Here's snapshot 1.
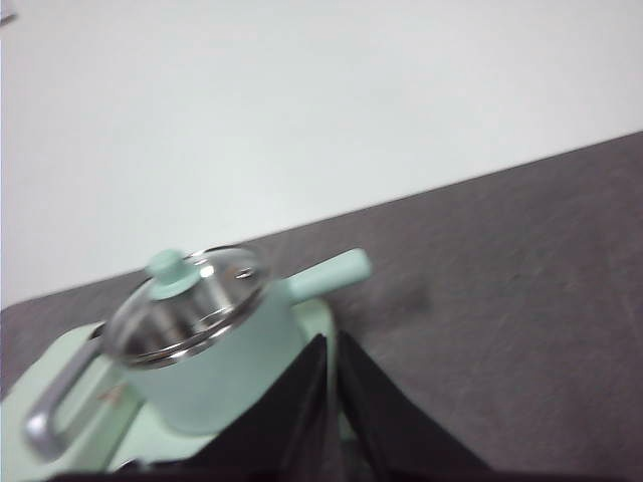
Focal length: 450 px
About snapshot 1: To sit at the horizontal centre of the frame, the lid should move right.
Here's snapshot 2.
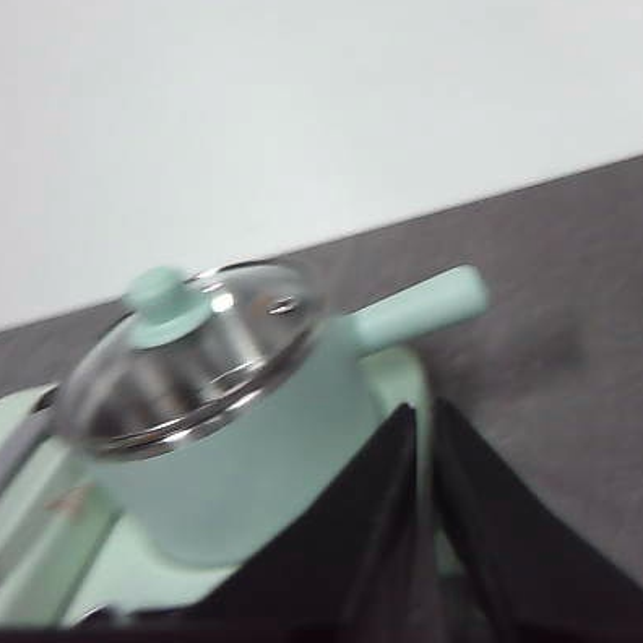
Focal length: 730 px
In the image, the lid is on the left.
